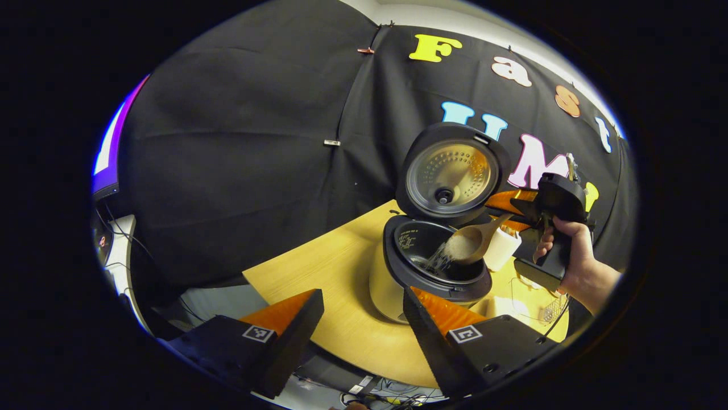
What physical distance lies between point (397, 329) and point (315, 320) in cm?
23.9

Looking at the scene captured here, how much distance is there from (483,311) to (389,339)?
281 mm

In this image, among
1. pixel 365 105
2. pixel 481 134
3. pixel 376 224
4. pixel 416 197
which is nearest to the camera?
pixel 481 134

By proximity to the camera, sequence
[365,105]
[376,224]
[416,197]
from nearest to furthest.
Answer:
[416,197] < [376,224] < [365,105]

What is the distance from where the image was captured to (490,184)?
0.323 m

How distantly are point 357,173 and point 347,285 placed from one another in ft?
2.597

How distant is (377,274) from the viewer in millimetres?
282

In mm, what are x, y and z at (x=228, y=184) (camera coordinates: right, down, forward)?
(-517, -94, 538)

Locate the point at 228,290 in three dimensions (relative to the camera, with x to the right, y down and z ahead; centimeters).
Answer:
(-70.2, 49.1, 63.6)

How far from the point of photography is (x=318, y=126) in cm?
81.4

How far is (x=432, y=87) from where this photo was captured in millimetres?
715

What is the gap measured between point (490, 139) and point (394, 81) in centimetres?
85.9

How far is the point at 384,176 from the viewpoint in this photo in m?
0.971

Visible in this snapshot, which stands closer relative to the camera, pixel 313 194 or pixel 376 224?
pixel 376 224

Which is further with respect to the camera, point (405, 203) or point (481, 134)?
point (405, 203)

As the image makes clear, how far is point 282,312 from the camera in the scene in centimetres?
9.5

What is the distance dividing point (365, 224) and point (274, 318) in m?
0.540

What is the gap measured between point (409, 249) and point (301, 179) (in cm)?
68.4

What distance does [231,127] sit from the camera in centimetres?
44.5

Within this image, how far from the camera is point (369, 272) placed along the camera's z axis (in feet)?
1.316

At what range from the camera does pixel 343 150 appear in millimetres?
1008

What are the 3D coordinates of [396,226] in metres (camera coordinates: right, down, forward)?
(0.063, 0.044, 0.354)

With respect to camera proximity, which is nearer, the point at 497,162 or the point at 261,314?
the point at 261,314
